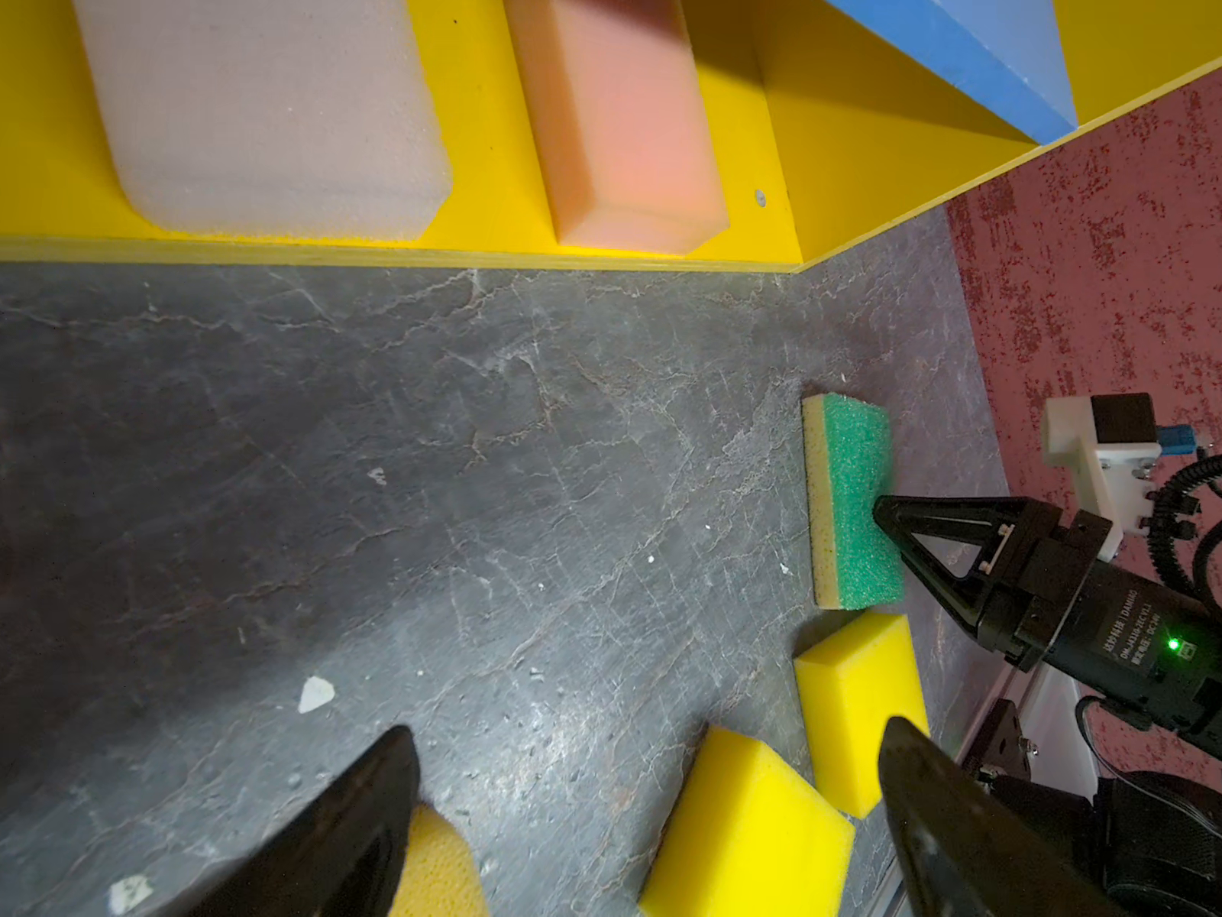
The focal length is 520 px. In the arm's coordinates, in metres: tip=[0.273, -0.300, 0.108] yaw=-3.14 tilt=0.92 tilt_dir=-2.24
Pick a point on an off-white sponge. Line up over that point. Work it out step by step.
Off-white sponge: pixel (262, 119)
Where the gripper would land: (452, 675)
Offset right in the picture ≈ -0.069 m
Offset up in the picture ≈ 0.127 m
Picture right, in the arm's axes = (cos(yaw), sin(yaw)) = (cos(-3.14), sin(-3.14)) = (-1.000, -0.002)
Picture up, in the arm's axes = (-sin(yaw), cos(yaw)) = (0.002, -1.000)
Move = offset right · picture right + offset up · picture up = -0.069 · (-1.000, -0.002) + 0.127 · (0.002, -1.000) = (0.069, -0.127) m
Target = tip + move = (0.273, -0.300) + (0.069, -0.127) = (0.342, -0.427) m
Distance to move = √(0.069² + (-0.127)²) = 0.145 m
Already lined up (within 0.02 m)? 0.145 ≥ 0.02, so no
